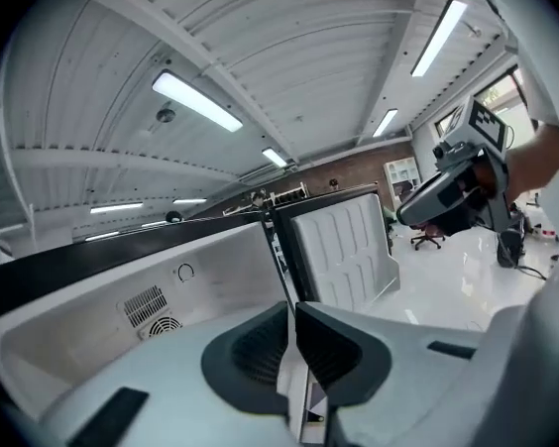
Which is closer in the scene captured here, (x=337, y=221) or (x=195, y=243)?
(x=195, y=243)

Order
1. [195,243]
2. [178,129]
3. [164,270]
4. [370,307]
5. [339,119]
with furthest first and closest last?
[339,119] > [178,129] > [370,307] > [164,270] > [195,243]

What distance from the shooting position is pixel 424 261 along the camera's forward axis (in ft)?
5.41

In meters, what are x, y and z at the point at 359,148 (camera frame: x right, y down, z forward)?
(2.415, -2.357, 3.991)

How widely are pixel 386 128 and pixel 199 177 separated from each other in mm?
5464

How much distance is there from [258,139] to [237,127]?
49.99 inches

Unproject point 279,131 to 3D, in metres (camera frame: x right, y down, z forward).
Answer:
(-0.010, -1.899, 2.825)

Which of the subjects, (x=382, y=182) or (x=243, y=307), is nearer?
(x=243, y=307)

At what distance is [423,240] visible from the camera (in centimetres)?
209.1

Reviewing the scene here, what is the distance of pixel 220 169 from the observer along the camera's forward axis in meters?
3.89

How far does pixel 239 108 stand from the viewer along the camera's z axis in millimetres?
1869

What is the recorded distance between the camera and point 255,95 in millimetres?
1700

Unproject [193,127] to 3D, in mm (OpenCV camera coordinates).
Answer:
(-1325, -1477, 1936)

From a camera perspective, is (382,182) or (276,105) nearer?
(276,105)

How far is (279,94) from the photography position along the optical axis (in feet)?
5.85

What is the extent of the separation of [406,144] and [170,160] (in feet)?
21.54

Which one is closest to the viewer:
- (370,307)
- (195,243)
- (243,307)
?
(195,243)

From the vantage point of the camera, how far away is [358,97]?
2021mm

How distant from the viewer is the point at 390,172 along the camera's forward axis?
3.87 m

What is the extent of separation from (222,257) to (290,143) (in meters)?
3.80

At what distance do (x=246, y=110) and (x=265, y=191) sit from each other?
3.18 m

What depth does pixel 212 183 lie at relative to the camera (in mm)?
4429

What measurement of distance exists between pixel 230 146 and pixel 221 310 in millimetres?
3230
